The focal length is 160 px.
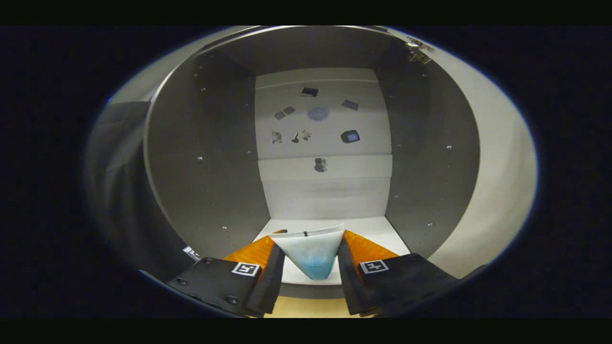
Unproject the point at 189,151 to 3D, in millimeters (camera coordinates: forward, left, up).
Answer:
(189, 188, 49)

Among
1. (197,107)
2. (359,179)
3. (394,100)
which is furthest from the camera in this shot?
(359,179)

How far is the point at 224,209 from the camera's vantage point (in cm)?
27.3

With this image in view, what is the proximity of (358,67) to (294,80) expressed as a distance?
7.72 inches

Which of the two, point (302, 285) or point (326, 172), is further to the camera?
point (326, 172)

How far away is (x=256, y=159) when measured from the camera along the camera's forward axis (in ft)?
1.414

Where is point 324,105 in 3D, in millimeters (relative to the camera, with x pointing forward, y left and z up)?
(383, -42, 226)

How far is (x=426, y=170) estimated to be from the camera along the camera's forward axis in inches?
9.02

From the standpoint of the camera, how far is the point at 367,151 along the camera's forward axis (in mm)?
393

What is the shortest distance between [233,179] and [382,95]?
0.460 m

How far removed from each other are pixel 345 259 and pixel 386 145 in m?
0.384

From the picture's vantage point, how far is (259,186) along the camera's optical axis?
0.433 metres

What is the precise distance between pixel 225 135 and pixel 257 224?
0.276 m

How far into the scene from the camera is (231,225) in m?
0.288

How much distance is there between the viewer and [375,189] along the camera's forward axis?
1.360 feet

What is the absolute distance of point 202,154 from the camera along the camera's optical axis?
22.2cm

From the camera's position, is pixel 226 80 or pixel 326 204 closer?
pixel 226 80

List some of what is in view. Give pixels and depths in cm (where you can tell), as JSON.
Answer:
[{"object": "soft squeeze tube", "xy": [311, 253]}, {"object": "metal hinge", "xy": [415, 52]}, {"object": "pale back panel", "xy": [325, 191], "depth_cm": 43.5}]
